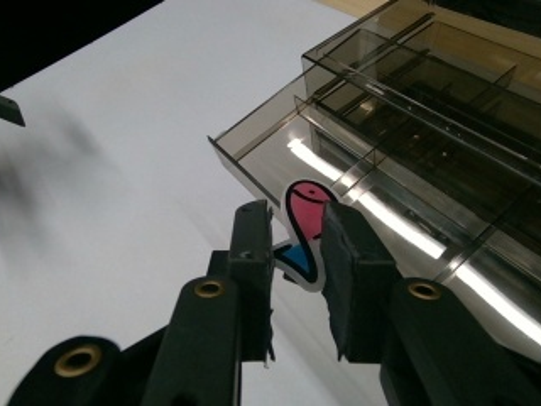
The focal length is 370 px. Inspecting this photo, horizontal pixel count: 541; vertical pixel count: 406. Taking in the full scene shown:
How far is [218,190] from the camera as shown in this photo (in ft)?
1.081

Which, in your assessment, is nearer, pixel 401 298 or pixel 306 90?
pixel 401 298

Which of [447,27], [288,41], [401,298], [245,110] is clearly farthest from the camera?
[288,41]

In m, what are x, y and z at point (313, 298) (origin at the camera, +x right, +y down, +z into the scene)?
(0.030, 0.066, 0.257)

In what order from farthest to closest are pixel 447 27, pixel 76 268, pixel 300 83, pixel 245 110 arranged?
pixel 245 110, pixel 76 268, pixel 447 27, pixel 300 83

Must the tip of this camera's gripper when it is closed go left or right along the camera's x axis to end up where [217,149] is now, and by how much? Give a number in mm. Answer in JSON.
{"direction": "left", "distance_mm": 38}

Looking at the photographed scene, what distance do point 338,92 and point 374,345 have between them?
0.622 feet

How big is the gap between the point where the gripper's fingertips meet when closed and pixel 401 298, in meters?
0.050

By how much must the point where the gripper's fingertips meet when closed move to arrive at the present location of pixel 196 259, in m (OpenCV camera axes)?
(-0.064, 0.039, 0.180)

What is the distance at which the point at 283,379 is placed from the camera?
0.231 meters

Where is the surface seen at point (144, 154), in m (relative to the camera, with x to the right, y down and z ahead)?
(-0.131, -0.050, 0.376)

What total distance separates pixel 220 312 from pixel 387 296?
3.4 centimetres

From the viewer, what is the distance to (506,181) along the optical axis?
178 millimetres

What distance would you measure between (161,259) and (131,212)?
65mm

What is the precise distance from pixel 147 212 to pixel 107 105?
187 mm

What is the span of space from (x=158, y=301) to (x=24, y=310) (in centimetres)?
12.1

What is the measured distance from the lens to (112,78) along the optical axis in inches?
18.50

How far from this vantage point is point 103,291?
293 mm

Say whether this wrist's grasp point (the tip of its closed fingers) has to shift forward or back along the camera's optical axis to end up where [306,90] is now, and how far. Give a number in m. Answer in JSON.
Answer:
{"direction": "forward", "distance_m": 0.145}

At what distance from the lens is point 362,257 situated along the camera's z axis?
7.4cm

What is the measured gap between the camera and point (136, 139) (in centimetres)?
39.3

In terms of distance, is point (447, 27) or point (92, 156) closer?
point (447, 27)

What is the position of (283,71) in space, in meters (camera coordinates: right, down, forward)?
(0.014, -0.145, 0.408)

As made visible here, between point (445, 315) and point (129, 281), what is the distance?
10.86 inches

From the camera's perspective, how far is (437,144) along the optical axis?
198 millimetres

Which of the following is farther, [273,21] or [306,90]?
[273,21]

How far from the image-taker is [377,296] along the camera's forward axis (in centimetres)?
7.4
